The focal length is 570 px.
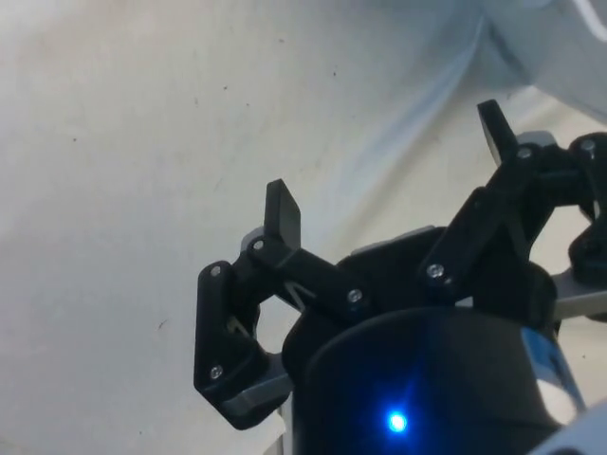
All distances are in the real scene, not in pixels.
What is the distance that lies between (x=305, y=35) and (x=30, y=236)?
333 mm

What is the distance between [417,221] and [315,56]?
0.667 ft

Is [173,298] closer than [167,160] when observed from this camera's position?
No

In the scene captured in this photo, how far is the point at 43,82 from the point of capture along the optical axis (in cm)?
51.0

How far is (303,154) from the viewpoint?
564 millimetres

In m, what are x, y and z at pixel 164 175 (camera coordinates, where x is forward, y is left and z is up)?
(0.561, 0.137, 0.060)

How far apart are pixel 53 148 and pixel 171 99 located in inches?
4.71

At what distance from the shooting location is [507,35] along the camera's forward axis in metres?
0.50

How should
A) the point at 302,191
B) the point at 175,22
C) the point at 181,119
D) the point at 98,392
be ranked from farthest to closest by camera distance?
the point at 98,392, the point at 302,191, the point at 181,119, the point at 175,22

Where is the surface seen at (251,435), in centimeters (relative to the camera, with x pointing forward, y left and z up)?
(73.2, 6.8, -25.0)

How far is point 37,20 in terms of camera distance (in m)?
0.49

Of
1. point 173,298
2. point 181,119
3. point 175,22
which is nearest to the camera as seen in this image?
point 175,22

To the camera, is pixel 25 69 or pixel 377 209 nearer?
pixel 25 69

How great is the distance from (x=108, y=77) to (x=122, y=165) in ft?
0.27

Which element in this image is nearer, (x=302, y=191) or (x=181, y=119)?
(x=181, y=119)

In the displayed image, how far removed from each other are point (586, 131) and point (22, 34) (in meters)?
0.53

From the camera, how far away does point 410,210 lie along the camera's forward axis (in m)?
0.60

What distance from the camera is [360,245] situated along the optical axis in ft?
2.02

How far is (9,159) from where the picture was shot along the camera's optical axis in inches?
21.24

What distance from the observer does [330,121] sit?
552mm

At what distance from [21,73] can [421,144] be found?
1.215 feet

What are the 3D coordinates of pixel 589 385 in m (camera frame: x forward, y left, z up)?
(0.745, -0.363, -0.189)

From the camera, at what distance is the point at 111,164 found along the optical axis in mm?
550
